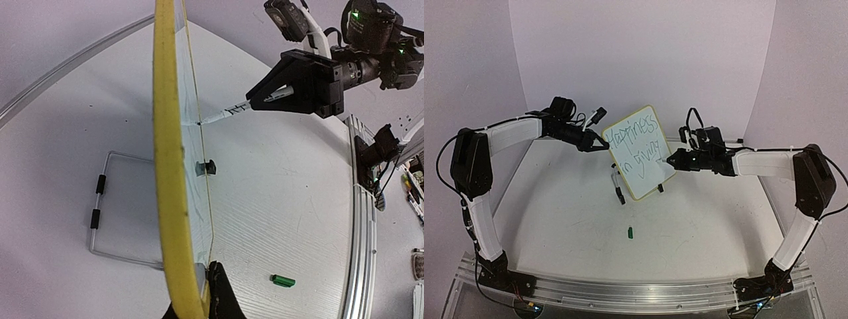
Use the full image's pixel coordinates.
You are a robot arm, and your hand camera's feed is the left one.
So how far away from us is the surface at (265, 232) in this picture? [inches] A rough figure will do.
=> 14in
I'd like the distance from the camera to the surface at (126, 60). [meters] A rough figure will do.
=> 0.44m
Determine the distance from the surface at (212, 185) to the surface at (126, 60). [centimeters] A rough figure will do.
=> 32cm
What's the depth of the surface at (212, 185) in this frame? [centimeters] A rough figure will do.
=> 36cm
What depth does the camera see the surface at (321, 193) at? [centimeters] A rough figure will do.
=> 45cm
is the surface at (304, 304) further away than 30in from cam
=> No
